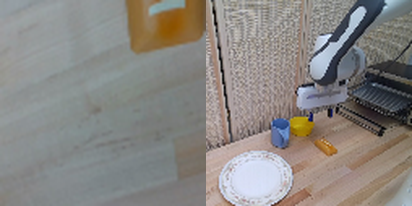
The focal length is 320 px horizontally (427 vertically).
the point at (113, 24) range from camera (centimeters):
21.1
the point at (77, 9) range from camera (centimeters):
20.7
the point at (9, 152) range from camera (centimeters):
25.8
the point at (35, 160) range from camera (centimeters):
26.1
the point at (128, 110) range from camera (centimeters):
24.0
